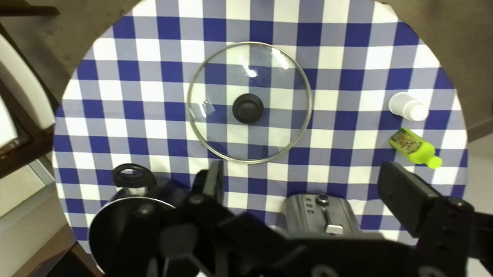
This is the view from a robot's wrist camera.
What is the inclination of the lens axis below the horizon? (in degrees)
69 deg.
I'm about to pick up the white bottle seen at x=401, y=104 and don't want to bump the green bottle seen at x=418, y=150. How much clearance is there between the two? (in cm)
3cm.
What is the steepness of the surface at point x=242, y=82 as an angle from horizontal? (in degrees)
0 deg.
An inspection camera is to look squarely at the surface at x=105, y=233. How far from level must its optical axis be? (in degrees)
14 deg.
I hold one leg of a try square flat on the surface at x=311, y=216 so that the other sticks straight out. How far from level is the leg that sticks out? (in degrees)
1 deg.
